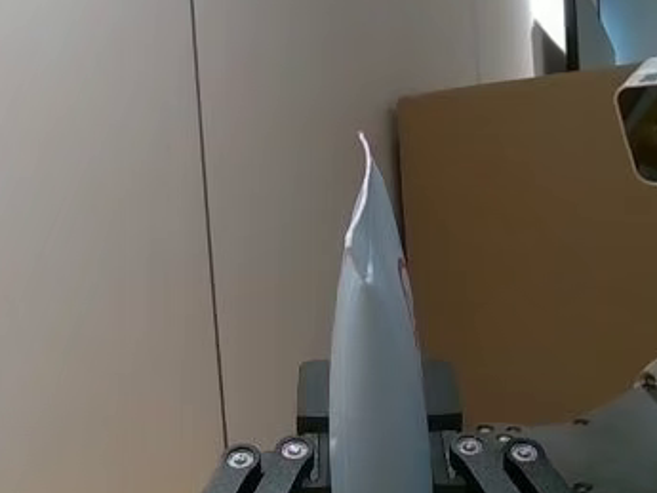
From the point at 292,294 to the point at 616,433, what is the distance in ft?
1.78

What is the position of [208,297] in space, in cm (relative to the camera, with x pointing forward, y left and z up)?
(65.1, 10.3, -4.4)

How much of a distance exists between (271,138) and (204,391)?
266 millimetres

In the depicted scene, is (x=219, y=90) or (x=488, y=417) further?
(x=488, y=417)

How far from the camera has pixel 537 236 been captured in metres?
0.96

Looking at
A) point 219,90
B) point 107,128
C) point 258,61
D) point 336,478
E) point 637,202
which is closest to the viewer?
point 336,478

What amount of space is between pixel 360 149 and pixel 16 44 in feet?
1.80

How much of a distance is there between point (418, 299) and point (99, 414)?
23.21 inches

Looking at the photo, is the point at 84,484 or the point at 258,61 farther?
the point at 258,61

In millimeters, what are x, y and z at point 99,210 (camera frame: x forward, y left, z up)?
(534, 161, 26)

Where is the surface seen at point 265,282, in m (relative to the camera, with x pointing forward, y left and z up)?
(0.738, 0.061, -0.035)

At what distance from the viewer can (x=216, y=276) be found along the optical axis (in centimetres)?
66.4

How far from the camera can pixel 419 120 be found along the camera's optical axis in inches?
40.67

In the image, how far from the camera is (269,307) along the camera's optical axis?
2.441ft

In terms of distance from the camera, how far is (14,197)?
0.46 meters

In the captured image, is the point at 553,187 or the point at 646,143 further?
the point at 553,187

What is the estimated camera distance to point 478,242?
3.272 feet

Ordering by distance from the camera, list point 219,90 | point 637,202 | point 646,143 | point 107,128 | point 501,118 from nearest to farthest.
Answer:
point 646,143 → point 107,128 → point 219,90 → point 637,202 → point 501,118

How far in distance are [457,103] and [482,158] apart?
3.28 inches

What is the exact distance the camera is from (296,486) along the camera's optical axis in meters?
0.15

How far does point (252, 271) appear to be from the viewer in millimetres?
717

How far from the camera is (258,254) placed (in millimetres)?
729

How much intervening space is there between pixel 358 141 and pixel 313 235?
0.18 metres
